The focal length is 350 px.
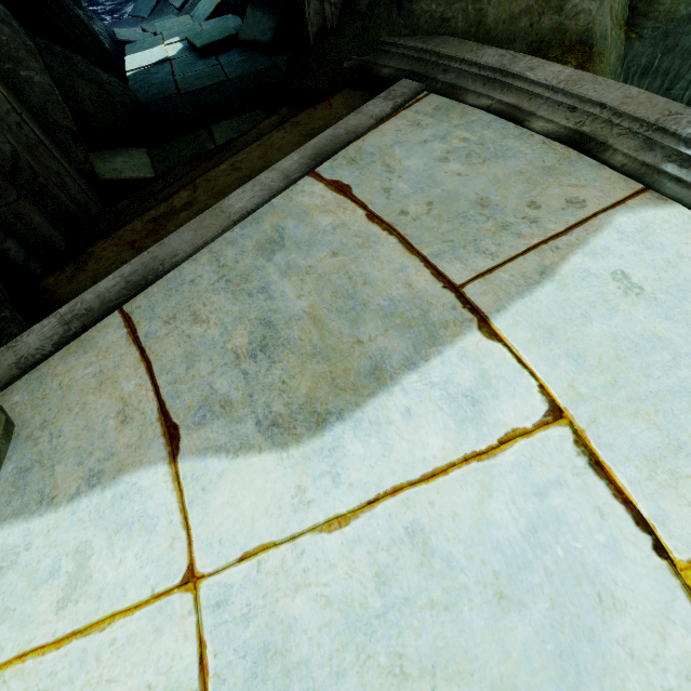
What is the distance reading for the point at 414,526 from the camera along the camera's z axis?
117 centimetres

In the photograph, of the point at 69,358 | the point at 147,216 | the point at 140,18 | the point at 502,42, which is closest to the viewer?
the point at 69,358

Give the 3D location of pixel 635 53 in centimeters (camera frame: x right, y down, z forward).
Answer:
(238, -240, 284)

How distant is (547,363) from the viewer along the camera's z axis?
1409 millimetres

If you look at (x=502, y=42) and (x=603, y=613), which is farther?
(x=502, y=42)

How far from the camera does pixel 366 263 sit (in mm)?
1820

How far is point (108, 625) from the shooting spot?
1.13 meters

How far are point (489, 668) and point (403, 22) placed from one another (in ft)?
12.9

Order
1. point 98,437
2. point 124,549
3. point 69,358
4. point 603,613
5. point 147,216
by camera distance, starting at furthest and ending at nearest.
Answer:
point 147,216 > point 69,358 > point 98,437 > point 124,549 > point 603,613

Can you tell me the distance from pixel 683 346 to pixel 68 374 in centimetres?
271

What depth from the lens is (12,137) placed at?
2453 millimetres

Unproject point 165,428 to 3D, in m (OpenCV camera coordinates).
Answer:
(-0.76, 0.35, 1.46)

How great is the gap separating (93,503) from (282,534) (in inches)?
30.3

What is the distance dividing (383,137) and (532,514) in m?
2.41

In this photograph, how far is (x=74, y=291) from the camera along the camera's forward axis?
7.05 feet

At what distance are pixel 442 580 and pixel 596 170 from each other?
226 centimetres

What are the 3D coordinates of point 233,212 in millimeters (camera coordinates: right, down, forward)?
(-690, -818, 2122)

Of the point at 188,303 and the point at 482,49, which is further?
the point at 482,49

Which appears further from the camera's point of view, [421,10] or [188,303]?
[421,10]

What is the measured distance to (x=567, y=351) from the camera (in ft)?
4.68

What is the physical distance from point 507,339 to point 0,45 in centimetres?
384

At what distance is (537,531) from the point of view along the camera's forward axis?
44.0 inches

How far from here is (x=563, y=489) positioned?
1171 mm
